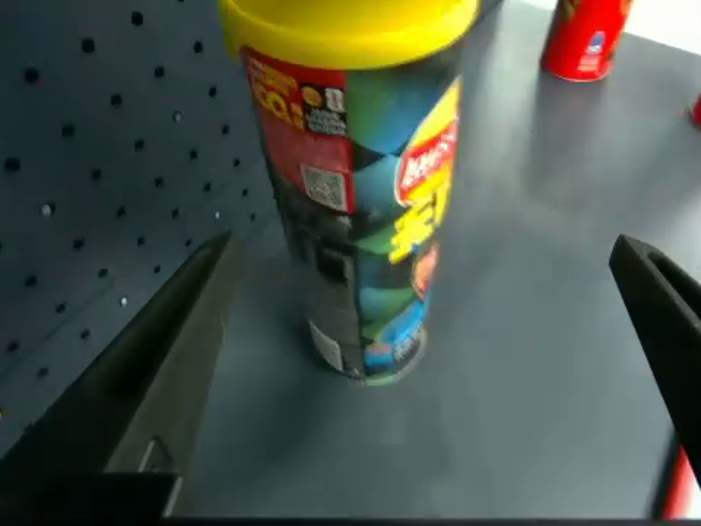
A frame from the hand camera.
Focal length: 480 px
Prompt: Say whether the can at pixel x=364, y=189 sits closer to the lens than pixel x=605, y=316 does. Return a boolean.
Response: true

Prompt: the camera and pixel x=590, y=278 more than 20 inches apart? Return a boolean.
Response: false

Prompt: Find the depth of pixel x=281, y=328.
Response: around 30.7 centimeters

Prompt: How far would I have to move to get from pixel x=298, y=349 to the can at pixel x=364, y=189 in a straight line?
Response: around 16.6 centimeters

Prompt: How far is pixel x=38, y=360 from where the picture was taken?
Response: around 26.1 centimeters

